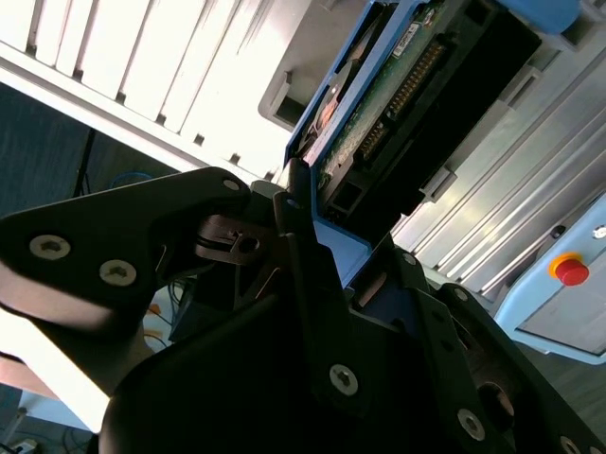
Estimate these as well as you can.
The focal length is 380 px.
- Point x=501, y=219 and point x=324, y=13: distance? Use metres. Reply in plain English.
- The Euclidean distance from point x=501, y=219 to point x=324, y=13 measures 0.297 metres.
- Point x=21, y=292 and point x=371, y=287: distance? Use metres. Reply in plain English.
- The Euclidean distance from point x=21, y=292 to point x=371, y=287 measures 0.099 metres.
- Point x=370, y=164 and point x=64, y=80: distance? Use metres. Reply in plain English.
- The Euclidean distance from point x=370, y=164 to point x=64, y=80 measures 0.340 metres.
- Can you tell if point x=324, y=13 is closer to the camera than point x=370, y=164?
- No
- Which is the more distant of point x=21, y=292 and point x=501, y=219? Reply in plain English.
- Of point x=21, y=292 and point x=501, y=219, the more distant from the viewpoint is point x=501, y=219.
- Give me the depth of point x=371, y=287. Use metres. Reply in plain English.
- Seen from the camera, point x=371, y=287 lies at a depth of 0.130 metres.
- Tell me the distance from the viewpoint to point x=64, y=80. Use metres. Reply in plain English.
- Point x=64, y=80 lies at roughly 0.340 metres from the camera.
